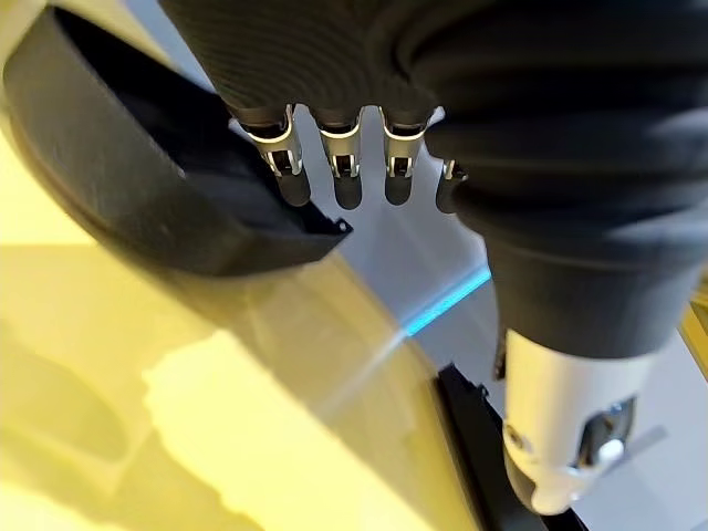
Operator: Compute the norm of the vector from point 54,346 to point 21,91. (in inches)
Robot: 3.7
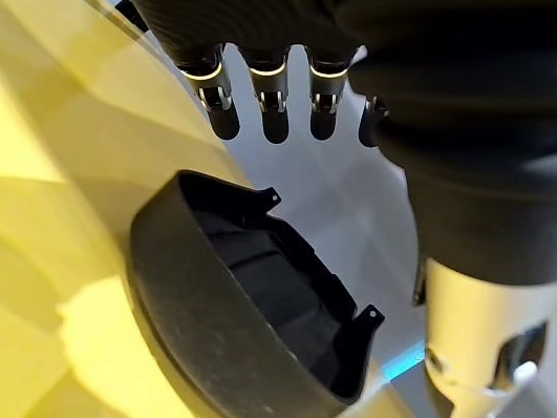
Operator: Compute the norm of the vector from point 523,297 to point 150,24. (in inches)
Robot: 4.2
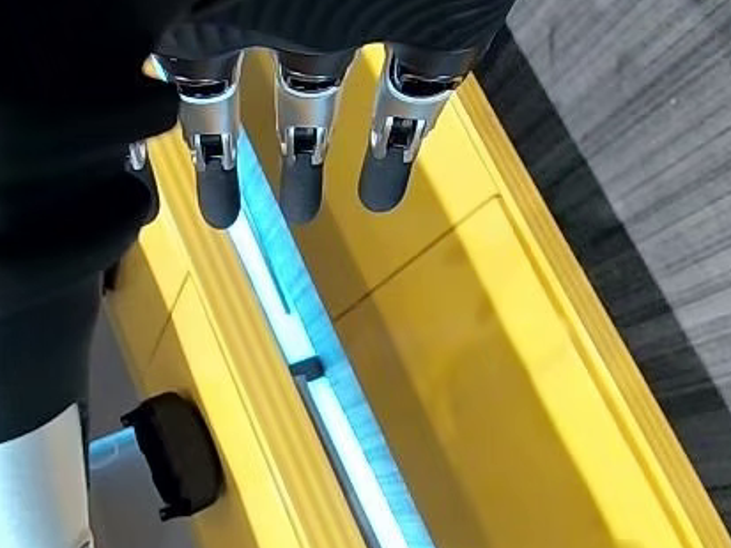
Operator: Compute the norm of the vector from point 666,172 to point 232,393. (in inches)
Robot: 20.7
